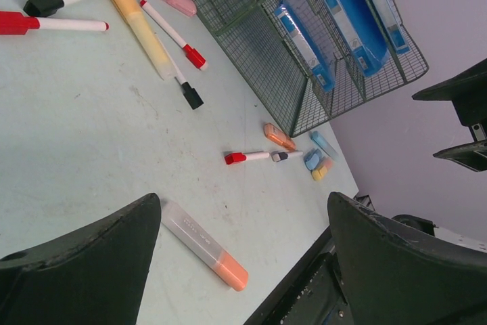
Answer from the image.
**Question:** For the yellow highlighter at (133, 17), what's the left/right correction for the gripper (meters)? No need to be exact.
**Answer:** Approximately 0.12 meters to the left.

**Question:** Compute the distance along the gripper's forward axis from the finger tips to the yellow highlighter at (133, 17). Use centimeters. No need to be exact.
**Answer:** Close to 25 centimeters.

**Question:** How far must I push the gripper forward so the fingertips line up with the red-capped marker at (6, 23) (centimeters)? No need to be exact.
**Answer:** Still 14 centimeters.

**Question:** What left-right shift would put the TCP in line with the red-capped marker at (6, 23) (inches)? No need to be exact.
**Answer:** It comes to 7 inches to the left.

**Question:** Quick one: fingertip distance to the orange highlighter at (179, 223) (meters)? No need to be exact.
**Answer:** About 0.14 meters straight-line.

